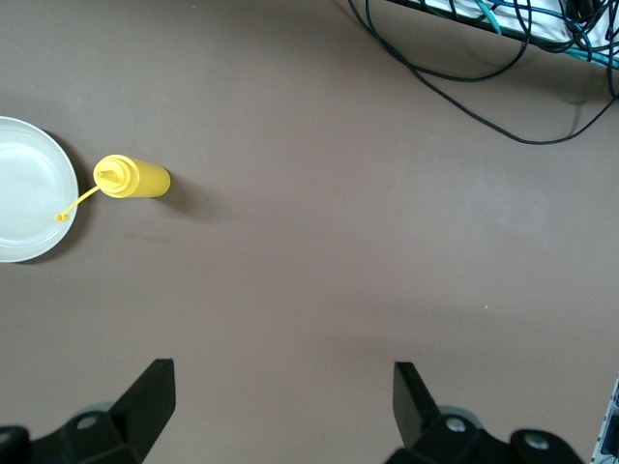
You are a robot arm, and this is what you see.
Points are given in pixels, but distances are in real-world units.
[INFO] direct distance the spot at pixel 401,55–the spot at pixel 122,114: 41.9 cm
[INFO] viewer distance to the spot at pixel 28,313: 54.9 cm
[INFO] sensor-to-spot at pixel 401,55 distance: 55.9 cm
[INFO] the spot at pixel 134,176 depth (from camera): 42.0 cm
